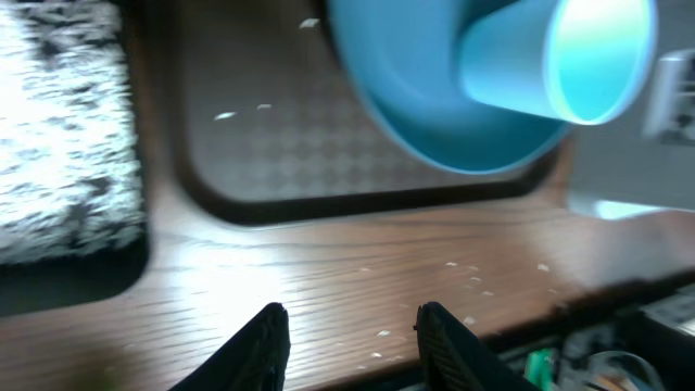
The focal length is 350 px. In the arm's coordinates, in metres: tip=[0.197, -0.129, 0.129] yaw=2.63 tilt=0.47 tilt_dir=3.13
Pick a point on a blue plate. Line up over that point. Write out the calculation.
Blue plate: at (471, 137)
Spot straight below the gripper: (258, 202)
Gap right in the image ≈ 0.145 m
Gap up in the image ≈ 0.038 m
Image right, in the arm's axes = (cos(yaw), sin(yaw)) = (cos(2.63), sin(2.63)) = (-0.872, 0.490)
Image up, in the arm's axes = (-sin(yaw), cos(yaw)) = (-0.490, -0.872)
Move = gap right × image right + gap up × image up = 0.145 × (-0.872, 0.490) + 0.038 × (-0.490, -0.872) = (-0.145, 0.038) m
Target = tip + move = (0.197, -0.129) + (-0.145, 0.038) = (0.052, -0.091) m
Distance to move = √((-0.145)² + 0.038²) = 0.150 m
Lined up to begin with (within 0.02 m)? 0.150 ≥ 0.02, so no
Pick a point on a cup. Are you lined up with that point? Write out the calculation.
Cup: at (588, 61)
Spot straight below the gripper: (258, 202)
Gap right in the image ≈ 0.188 m
Gap up in the image ≈ 0.086 m
Image right, in the arm's axes = (cos(yaw), sin(yaw)) = (cos(2.63), sin(2.63)) = (-0.872, 0.490)
Image up, in the arm's axes = (-sin(yaw), cos(yaw)) = (-0.490, -0.872)
Move = gap right × image right + gap up × image up = 0.188 × (-0.872, 0.490) + 0.086 × (-0.490, -0.872) = (-0.206, 0.017) m
Target = tip + move = (0.197, -0.129) + (-0.206, 0.017) = (-0.009, -0.112) m
Distance to move = √((-0.206)² + 0.017²) = 0.207 m
Lined up (within 0.02 m)? 0.207 ≥ 0.02, so no
